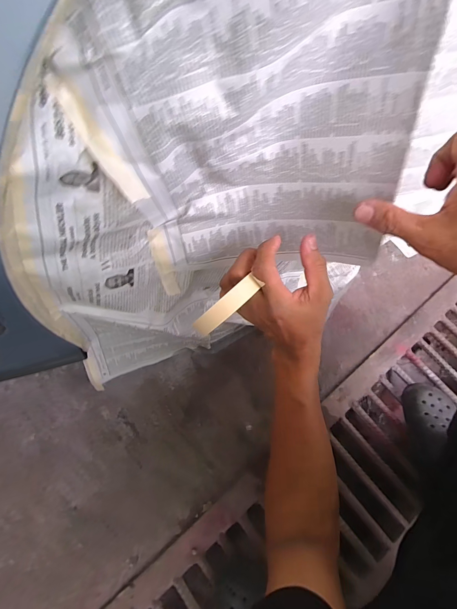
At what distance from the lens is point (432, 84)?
11.66 inches

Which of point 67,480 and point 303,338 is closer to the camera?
point 303,338

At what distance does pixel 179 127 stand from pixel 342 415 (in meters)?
0.647

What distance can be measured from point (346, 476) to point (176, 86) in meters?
0.731

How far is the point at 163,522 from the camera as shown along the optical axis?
580 millimetres

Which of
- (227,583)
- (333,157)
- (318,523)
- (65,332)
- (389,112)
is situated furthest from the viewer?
(227,583)

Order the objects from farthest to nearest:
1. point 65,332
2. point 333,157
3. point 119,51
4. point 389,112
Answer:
point 65,332 > point 333,157 > point 389,112 > point 119,51

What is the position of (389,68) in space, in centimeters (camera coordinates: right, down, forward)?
(12.3, -18.1, 22.6)

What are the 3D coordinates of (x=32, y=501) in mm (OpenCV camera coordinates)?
(-407, 409, 613)

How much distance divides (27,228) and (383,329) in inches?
29.52

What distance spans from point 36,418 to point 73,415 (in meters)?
0.102

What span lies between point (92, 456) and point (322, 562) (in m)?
0.520

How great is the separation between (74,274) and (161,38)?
21.7 centimetres

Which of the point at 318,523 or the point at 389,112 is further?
the point at 318,523

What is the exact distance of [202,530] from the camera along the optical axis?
0.577m

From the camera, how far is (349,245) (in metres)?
0.335

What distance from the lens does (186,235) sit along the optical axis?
0.349m

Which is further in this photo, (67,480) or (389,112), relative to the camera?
(67,480)

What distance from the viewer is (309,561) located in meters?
0.289

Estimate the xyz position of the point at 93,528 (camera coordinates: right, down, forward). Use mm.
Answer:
(-267, 445, 585)

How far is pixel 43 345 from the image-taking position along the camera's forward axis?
0.585 meters

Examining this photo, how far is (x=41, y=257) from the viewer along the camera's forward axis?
27.7 centimetres

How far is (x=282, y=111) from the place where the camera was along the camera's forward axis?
26.1 centimetres
